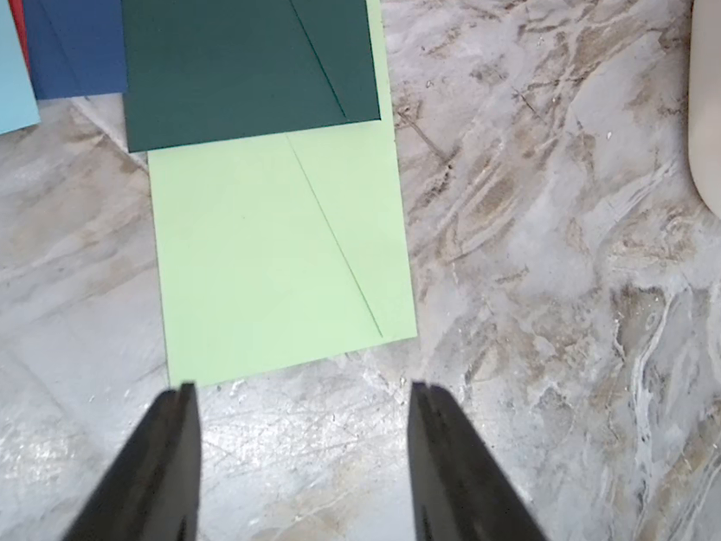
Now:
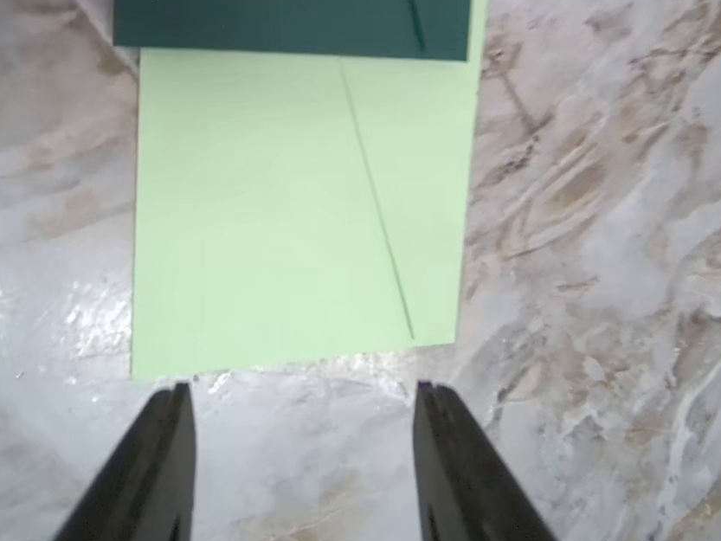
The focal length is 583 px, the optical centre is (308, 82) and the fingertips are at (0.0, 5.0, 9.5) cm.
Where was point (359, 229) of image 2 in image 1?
[324, 256]
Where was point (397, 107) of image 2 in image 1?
[335, 161]
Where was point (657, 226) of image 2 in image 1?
[570, 219]
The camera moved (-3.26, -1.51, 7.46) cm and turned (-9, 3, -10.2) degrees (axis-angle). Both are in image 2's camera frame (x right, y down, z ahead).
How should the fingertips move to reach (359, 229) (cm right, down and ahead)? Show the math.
In image 1: (324, 256)
Lens distortion: small
Without the rotation = (324, 256) rotated by (9, -3, 10.2) degrees = (271, 158)
Disparity in x = 271 - 359 = -88 px
Pixels from centre = 271 - 308 = -37 px
Depth = (focal length · move right - pixels from centre · move ahead) / disparity = (583 · (-3.26) - (-37) · 7.46) / (-88) = (-1900.58 - (-276.02)) / (-88) = -1624.56 / (-88) = 18.5 cm
Right of the camera ≈ 1.6 cm
Down from the camera ≈ 4.3 cm
Offset = (right, down, depth) - fingertips = (1.6, 4.3, 18.5) - (0.0, 5.0, 9.5) = (1.6, -0.7, 9.0) cm
Between the fingers? no
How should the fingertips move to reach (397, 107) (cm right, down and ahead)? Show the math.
In image 1: (335, 161)
Lens distortion: small
Without the rotation = (335, 161) rotated by (9, -3, 10.2) degrees = (298, 70)
Disparity in x = 298 - 397 = -99 px
Pixels from centre = 298 - 308 = -10 px
Depth = (focal length · move right - pixels from centre · move ahead) / disparity = (583 · (-3.26) - (-10) · 7.46) / (-99) = (-1900.58 - (-74.6)) / (-99) = -1825.98 / (-99) = 18.4 cm
Right of the camera = (x - centre x) · depth / focal length = (397 - 308) · 18.4 / 583 = 2.8 cm
Down from the camera = (y - centre y) · depth / focal length = (107 - 82) · 18.4 / 583 = 0.8 cm
Offset = (right, down, depth) - fingertips = (2.8, 0.8, 18.4) - (0.0, 5.0, 9.5) = (2.8, -4.2, 8.9) cm
Between the fingers? no
